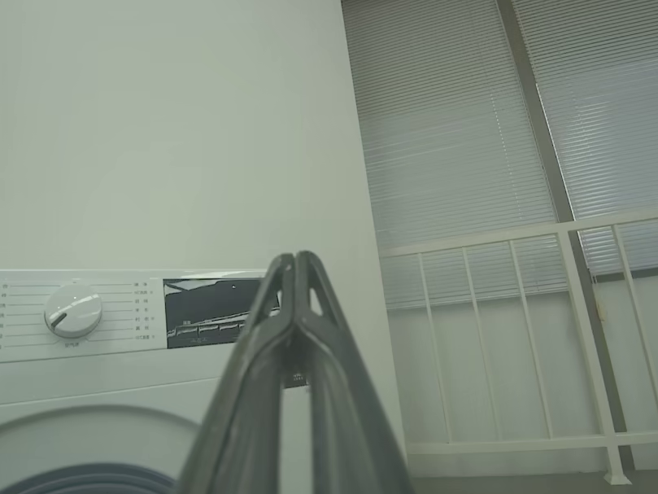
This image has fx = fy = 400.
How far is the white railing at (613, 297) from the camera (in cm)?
148.3
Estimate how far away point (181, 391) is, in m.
0.455
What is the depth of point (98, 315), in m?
0.439
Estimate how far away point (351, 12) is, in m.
1.969
